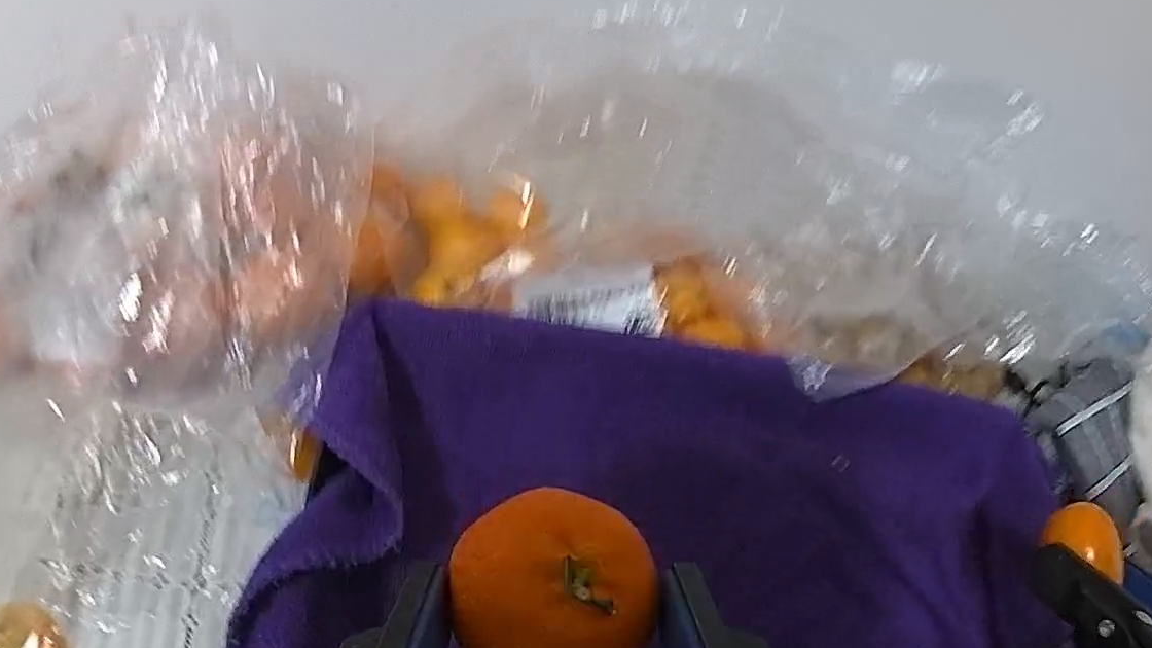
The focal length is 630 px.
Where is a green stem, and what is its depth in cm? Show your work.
Position in the image: (579, 588)
Edge pixels: (565, 558), (600, 611)
Size in the image = sqrt((600 - 565)^2 + (611 - 558)^2) = 64 px
True size ≈ 1.1 cm
Depth = focal length * true size / size in the image = 630 * 1.1 / 64 = 10.8 cm
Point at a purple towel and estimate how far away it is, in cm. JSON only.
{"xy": [770, 529], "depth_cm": 23.1}
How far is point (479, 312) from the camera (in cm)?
22.0
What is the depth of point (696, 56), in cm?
24.3
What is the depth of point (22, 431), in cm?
18.2
